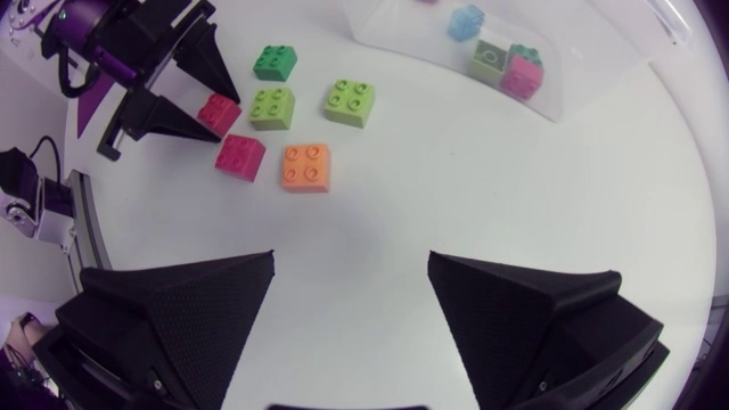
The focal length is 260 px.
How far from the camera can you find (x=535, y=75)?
16.2cm

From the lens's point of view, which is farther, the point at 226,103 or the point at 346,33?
the point at 346,33

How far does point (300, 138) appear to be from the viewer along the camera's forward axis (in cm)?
20.9

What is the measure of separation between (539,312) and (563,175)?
0.203 meters

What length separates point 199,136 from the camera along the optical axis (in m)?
0.188

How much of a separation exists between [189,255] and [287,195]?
4.32 inches

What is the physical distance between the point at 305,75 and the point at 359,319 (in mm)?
215

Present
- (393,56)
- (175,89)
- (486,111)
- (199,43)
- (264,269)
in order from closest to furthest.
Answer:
(264,269), (199,43), (486,111), (393,56), (175,89)

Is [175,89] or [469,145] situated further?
[175,89]

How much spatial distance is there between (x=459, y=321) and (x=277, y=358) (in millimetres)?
155

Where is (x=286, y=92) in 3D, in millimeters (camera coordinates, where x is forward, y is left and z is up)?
(200, 56, 83)

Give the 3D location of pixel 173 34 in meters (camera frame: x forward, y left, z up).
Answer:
(0.148, 0.151, 0.132)

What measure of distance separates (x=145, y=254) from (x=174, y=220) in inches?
2.35

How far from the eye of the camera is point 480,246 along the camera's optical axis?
0.171 meters

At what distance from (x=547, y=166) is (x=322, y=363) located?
243 mm

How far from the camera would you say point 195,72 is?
187mm

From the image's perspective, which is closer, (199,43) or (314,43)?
(199,43)

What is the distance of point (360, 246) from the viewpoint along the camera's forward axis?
0.181 meters

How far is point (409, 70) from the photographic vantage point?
0.709ft

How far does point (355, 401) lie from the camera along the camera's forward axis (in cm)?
14.9

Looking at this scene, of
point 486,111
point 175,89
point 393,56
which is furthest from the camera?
point 175,89

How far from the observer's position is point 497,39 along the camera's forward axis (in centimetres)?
21.9

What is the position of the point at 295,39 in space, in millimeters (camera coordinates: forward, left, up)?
(243, 64, 167)
